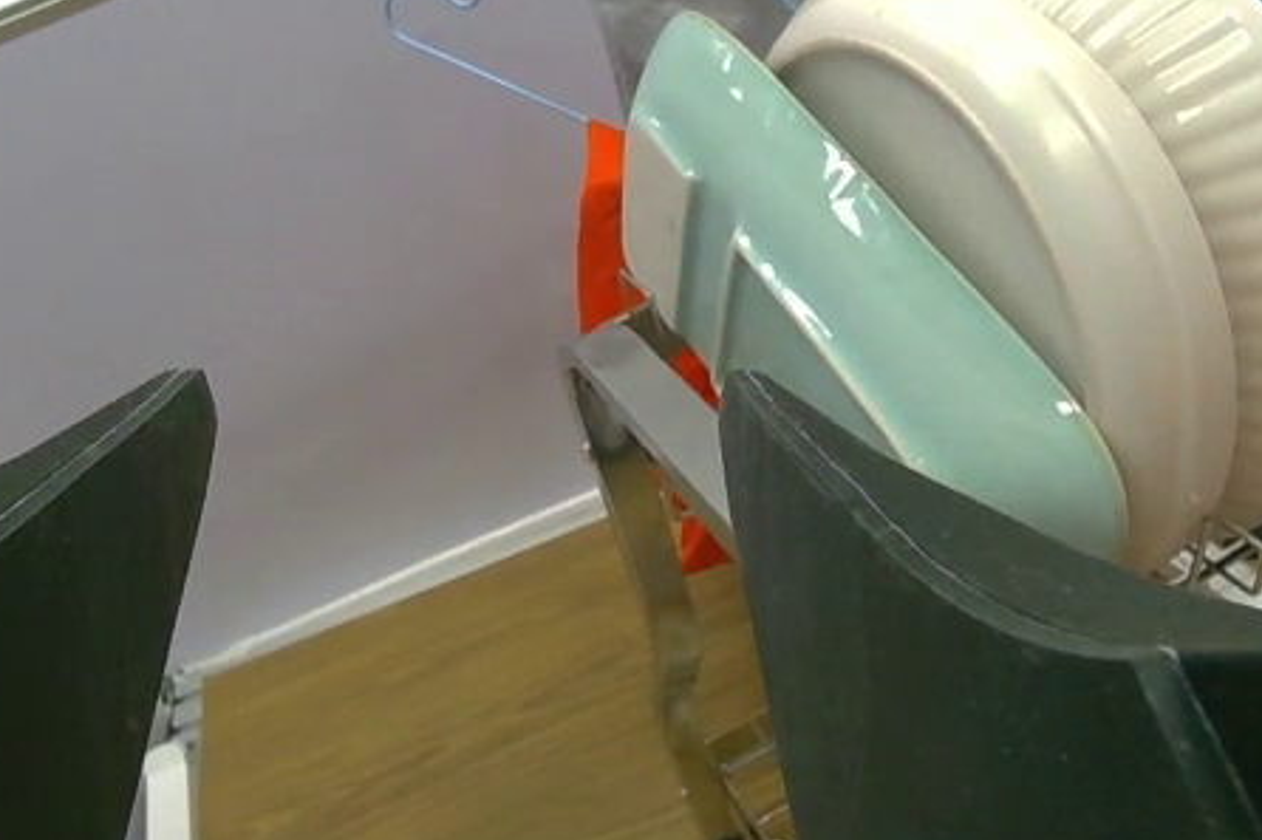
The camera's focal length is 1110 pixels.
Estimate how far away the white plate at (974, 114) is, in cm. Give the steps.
Physical size ≈ 5.4 cm
Edge pixels: (960, 268), (1151, 133)
Size in the image = √((1151 − 960)² + (268 − 133)²) = 234 px
Depth = focal length × physical size / size in the image = 1110 × 5.4 / 234 = 25.6 cm
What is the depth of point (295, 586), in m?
0.896
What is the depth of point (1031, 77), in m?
0.251
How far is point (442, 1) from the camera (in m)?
0.721
